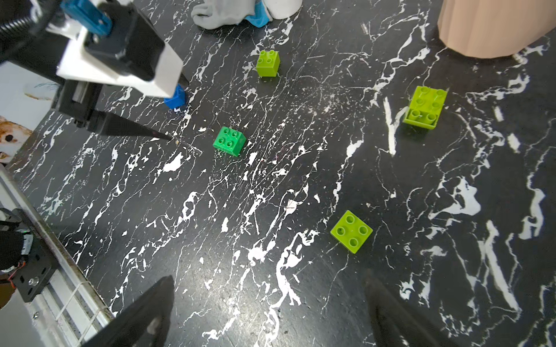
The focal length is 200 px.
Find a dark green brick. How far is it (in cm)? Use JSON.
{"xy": [229, 140], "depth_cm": 29.5}
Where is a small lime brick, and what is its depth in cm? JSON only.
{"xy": [267, 63], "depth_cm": 31.9}
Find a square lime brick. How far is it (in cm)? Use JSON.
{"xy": [351, 231], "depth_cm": 21.3}
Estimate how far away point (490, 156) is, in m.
0.22
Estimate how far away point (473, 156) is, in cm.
22.0
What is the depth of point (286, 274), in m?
0.24
